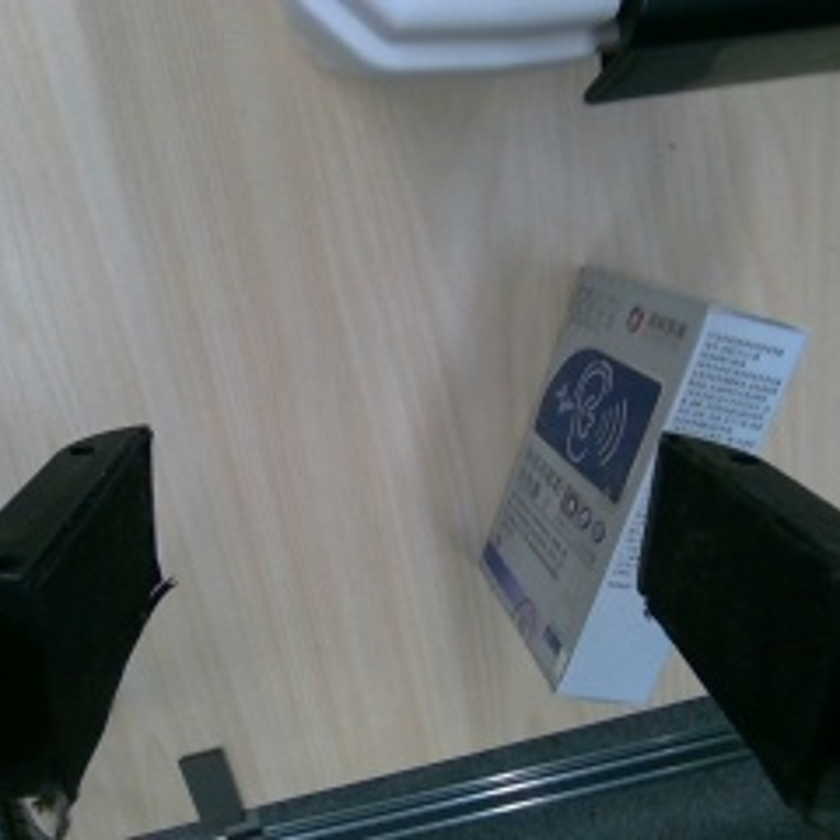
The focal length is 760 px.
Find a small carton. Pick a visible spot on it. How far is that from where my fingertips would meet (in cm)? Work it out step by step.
Where the fingertips would meet: at (384, 464), depth ≈ 11.2 cm
Small carton: at (666, 362), depth ≈ 22.9 cm
Ahead = object depth − fingertip depth = 22.9 − 11.2 = 11.7 cm
Right of the fingertips ≈ 9.5 cm
Down from the fingertips ≈ -2.4 cm
Straight-line distance = √(ahead² + right² + down²) = √(11.7² + 9.5² + (-2.4)²) = 15.3 cm
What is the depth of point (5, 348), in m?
0.279
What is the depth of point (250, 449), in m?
0.305
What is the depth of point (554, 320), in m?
0.302
